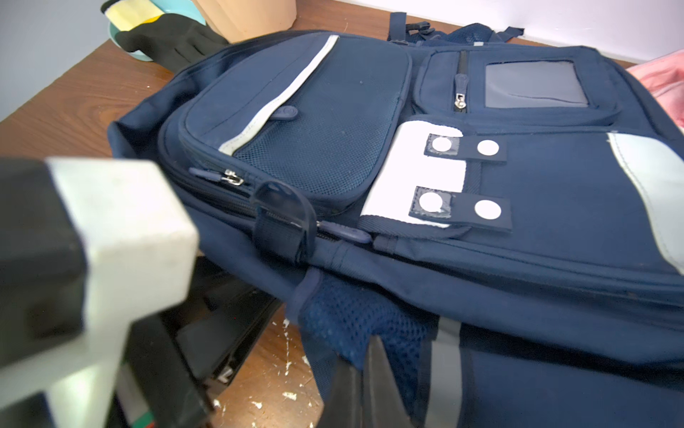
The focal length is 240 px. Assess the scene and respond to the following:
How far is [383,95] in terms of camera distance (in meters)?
0.211

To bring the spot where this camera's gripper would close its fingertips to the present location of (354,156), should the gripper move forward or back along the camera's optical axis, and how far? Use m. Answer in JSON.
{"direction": "forward", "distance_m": 0.074}

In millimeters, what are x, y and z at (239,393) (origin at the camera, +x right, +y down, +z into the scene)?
(-101, 164, 231)

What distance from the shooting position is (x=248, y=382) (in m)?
0.237

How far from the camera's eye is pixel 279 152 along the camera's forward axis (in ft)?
0.543

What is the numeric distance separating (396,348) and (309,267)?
5.1 centimetres

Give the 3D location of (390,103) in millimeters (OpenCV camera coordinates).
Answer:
(40, -86, 205)

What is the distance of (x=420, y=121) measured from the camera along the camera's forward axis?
8.14 inches

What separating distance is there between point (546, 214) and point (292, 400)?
254 millimetres

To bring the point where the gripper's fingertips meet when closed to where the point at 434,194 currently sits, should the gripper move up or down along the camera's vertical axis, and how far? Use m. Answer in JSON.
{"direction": "up", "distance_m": 0.061}

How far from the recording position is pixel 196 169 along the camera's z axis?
0.160 meters

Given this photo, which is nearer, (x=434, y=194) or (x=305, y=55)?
(x=434, y=194)

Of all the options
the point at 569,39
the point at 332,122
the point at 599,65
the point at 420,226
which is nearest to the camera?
the point at 420,226

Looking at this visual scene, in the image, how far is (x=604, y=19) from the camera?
0.348 m

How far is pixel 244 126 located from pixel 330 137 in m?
0.061

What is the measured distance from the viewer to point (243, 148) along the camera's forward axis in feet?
0.536

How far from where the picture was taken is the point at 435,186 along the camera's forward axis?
0.164m

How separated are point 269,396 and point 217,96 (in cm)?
25.5

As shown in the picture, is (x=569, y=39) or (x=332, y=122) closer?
(x=332, y=122)

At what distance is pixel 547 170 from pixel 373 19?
17.70 inches

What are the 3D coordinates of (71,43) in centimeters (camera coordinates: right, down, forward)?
(-55.1, -31.7, 48.4)

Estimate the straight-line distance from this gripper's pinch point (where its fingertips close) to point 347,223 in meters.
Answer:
0.074

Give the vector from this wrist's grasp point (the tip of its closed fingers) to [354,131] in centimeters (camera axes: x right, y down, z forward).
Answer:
(0.8, -10.8, 8.8)

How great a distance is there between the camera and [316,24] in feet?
1.556

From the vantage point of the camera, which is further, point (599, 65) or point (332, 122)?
point (599, 65)

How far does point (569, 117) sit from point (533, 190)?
0.100m

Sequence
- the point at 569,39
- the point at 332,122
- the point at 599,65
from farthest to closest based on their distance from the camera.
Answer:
the point at 569,39, the point at 599,65, the point at 332,122
